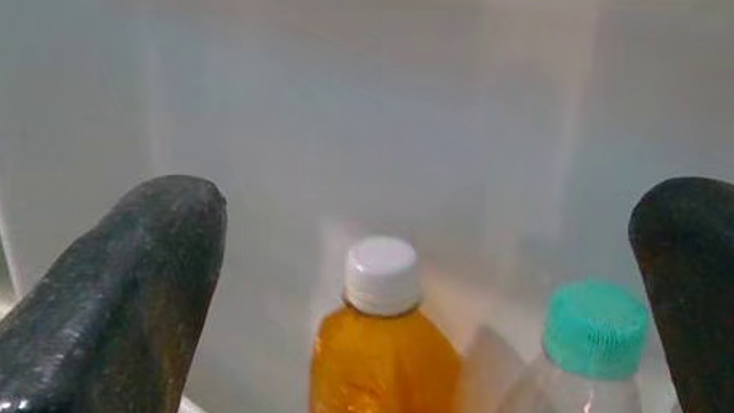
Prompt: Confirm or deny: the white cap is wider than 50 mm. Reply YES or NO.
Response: NO

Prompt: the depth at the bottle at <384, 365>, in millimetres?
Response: The camera's distance to the bottle at <384, 365> comes out to 247 mm.

